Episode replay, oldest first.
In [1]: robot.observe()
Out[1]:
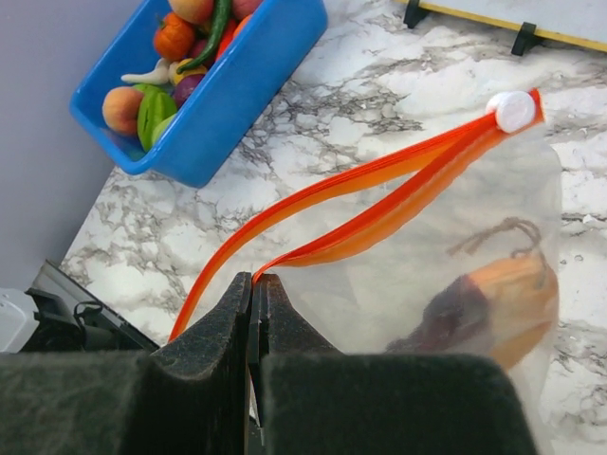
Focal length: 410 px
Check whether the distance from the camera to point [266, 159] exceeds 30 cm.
Yes
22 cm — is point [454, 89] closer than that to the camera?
No
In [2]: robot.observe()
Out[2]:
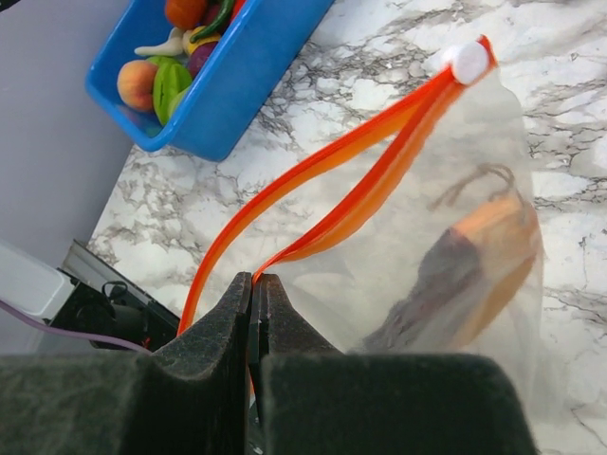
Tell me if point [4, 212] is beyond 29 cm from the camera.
Yes
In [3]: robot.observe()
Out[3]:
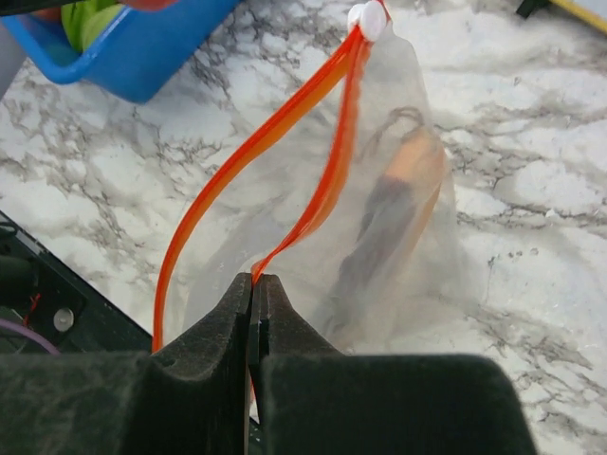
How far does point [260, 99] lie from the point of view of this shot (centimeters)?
47.8 cm
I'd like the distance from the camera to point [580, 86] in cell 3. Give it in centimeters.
39.3 cm
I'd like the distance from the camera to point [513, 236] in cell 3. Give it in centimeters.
38.0 cm
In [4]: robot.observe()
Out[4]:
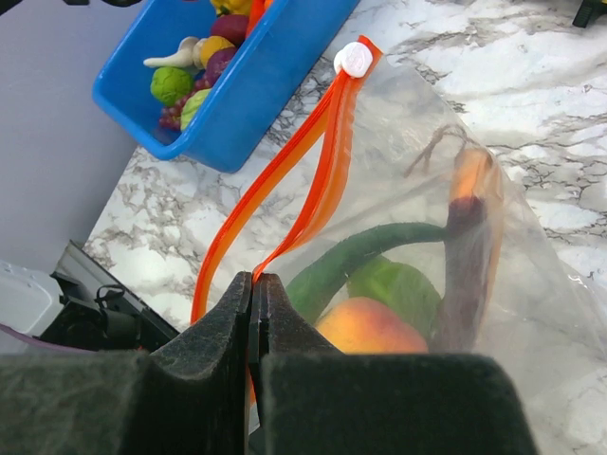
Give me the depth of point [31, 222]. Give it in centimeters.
69.0 cm
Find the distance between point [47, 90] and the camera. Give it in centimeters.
64.3 cm
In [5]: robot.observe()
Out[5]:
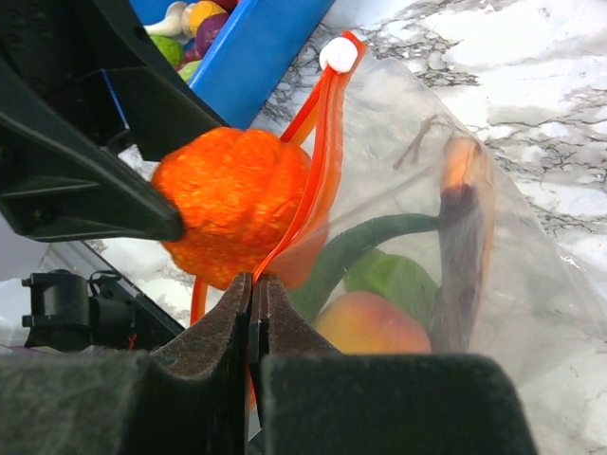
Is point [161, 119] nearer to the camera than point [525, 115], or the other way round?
Point [161, 119]
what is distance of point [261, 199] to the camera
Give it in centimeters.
15.3 cm
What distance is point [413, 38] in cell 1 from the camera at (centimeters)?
54.2 cm
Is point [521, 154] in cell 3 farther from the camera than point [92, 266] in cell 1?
No
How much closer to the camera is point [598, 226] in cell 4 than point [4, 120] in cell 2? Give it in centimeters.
26.8 cm
